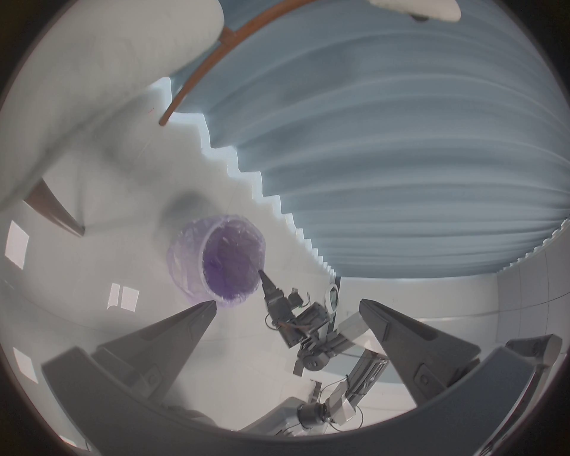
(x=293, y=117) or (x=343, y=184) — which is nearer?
(x=293, y=117)

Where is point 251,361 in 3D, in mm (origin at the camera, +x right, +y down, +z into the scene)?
(-191, 756, 697)

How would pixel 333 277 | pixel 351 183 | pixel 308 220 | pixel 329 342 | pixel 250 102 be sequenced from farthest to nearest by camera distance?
1. pixel 333 277
2. pixel 308 220
3. pixel 351 183
4. pixel 250 102
5. pixel 329 342

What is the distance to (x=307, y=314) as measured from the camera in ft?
1.029

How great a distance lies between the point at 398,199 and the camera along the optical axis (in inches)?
24.98

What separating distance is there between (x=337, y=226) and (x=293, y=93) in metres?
0.845

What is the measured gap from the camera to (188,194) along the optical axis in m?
0.487

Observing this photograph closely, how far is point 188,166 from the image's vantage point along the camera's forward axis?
1.569 feet

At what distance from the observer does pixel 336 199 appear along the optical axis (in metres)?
0.773

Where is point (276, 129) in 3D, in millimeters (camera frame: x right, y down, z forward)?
(-31, -358, 497)

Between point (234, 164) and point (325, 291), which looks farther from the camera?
point (325, 291)

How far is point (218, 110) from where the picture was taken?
0.444 m

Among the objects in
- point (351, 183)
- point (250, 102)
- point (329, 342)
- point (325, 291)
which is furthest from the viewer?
point (325, 291)

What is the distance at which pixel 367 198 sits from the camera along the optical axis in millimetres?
702

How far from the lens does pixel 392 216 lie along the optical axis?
2.573ft

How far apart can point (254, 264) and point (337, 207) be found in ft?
1.841

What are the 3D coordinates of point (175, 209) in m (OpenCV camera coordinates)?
(-0.368, -0.064, 0.444)

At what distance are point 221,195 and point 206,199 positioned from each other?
79 millimetres

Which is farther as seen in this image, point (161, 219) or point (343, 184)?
point (343, 184)

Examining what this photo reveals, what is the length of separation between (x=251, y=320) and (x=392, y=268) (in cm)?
166.3

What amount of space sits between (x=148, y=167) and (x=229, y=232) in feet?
1.112

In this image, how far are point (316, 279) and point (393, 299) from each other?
1382 mm

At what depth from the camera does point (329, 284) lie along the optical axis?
6.940 feet
